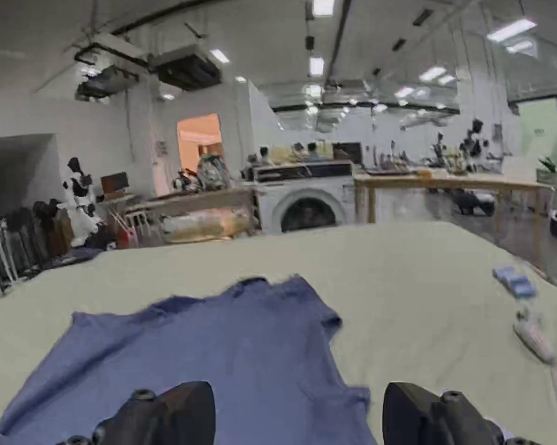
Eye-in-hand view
measured depth of the surface at [355, 254]: 0.81 meters
measured depth of the surface at [154, 108]: 5.94 meters
measured depth of the surface at [370, 409]: 0.26 meters
